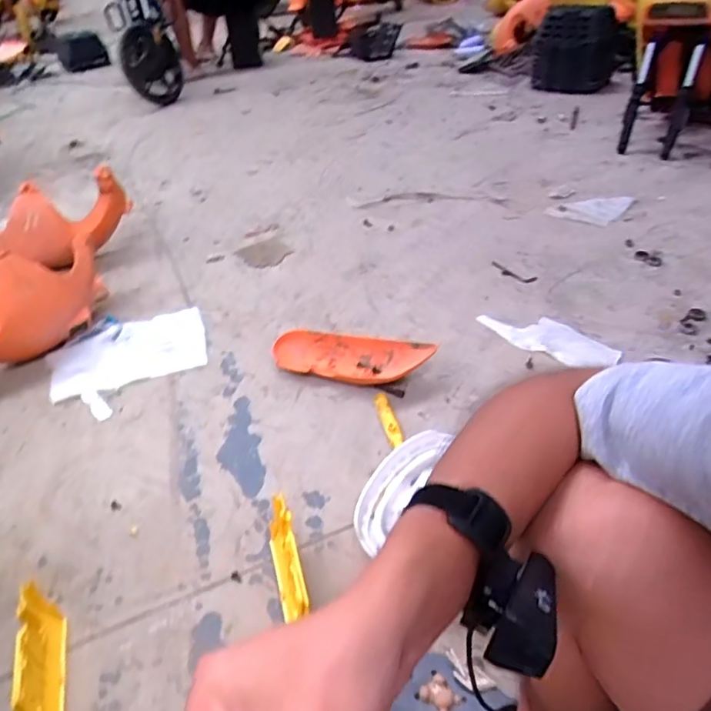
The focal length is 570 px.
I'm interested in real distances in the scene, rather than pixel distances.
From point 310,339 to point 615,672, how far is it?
0.907 meters

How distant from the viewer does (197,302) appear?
1406 millimetres

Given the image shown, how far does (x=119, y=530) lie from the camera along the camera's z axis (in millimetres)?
887

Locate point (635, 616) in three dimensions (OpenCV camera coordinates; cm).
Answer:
(15.6, 14.6, 31.8)

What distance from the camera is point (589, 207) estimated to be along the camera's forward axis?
1.703m

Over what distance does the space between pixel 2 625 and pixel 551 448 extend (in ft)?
2.664

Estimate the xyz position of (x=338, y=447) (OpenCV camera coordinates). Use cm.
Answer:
(-2.8, 15.8, 98.4)

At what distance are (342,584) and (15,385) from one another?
0.819 m

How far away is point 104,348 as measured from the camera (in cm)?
127.4

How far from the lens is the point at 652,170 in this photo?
6.403 feet

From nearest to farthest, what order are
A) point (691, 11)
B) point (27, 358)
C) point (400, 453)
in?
point (400, 453), point (27, 358), point (691, 11)

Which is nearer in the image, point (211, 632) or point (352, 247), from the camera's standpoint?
point (211, 632)

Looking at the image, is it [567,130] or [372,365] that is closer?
[372,365]

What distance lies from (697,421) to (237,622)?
2.156ft

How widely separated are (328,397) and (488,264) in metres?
0.632

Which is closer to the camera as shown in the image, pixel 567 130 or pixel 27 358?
pixel 27 358

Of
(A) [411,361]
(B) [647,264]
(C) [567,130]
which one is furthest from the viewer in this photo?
(C) [567,130]

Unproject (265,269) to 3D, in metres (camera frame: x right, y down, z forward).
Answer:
(-0.237, -0.225, 1.497)

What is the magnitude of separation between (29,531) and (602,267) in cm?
135.0

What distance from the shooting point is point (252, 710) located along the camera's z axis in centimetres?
22.8

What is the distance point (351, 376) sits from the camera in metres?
1.127

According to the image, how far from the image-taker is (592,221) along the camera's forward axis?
1.644 m

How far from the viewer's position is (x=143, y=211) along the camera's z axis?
72.95 inches
